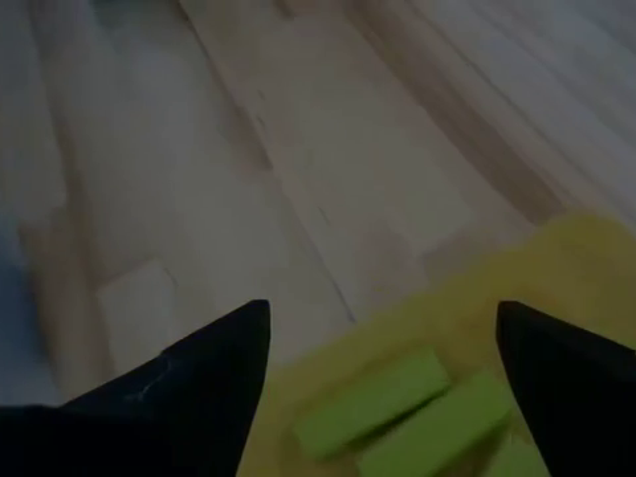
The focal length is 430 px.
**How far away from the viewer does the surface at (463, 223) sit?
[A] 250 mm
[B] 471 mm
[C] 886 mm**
A

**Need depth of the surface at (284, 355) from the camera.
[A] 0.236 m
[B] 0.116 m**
A

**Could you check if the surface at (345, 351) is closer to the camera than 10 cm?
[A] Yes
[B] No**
B

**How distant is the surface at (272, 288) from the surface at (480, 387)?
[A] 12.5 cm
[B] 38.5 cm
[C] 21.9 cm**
A

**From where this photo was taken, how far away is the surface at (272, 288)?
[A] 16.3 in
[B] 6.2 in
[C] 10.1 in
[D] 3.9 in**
C

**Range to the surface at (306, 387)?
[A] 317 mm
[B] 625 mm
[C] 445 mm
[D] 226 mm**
D

